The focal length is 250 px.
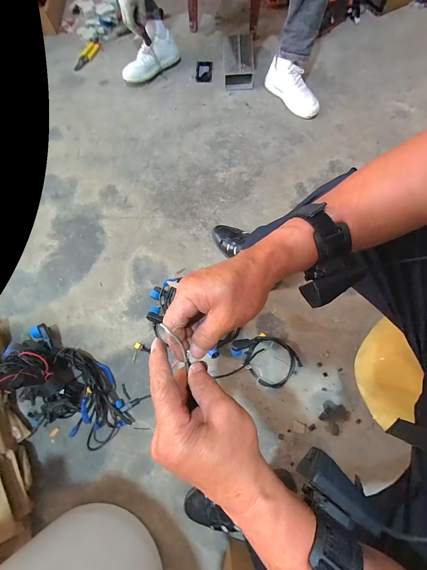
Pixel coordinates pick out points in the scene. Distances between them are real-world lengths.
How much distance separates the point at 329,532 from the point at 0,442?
2.444 feet

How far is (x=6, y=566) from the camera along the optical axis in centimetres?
43.3

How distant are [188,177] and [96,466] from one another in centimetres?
89.7

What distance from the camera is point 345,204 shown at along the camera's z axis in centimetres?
25.2

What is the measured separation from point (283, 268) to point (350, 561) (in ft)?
0.75

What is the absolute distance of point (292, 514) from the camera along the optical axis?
0.634ft

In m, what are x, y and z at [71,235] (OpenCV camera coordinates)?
(-0.470, -0.164, 0.831)

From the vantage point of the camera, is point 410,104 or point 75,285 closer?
point 75,285

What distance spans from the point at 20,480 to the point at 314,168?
1.23m

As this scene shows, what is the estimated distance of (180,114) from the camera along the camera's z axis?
928 millimetres

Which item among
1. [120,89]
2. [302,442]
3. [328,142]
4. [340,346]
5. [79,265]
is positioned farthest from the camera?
[120,89]

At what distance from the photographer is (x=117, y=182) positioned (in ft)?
2.87

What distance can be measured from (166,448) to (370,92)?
50.00 inches

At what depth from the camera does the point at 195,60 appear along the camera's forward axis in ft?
3.33

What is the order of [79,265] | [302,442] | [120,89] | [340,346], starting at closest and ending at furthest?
[302,442], [340,346], [79,265], [120,89]

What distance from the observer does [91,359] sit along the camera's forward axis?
2.366 ft

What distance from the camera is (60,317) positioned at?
75.9cm

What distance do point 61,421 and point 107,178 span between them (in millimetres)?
770

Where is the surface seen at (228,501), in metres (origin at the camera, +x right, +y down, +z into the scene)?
(0.011, 0.166, 0.193)

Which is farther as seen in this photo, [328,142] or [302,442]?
[328,142]

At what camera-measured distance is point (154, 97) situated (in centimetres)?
95.7

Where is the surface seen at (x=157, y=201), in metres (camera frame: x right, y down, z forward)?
(-0.186, -0.279, 0.840)

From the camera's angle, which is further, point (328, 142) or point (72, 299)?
point (328, 142)
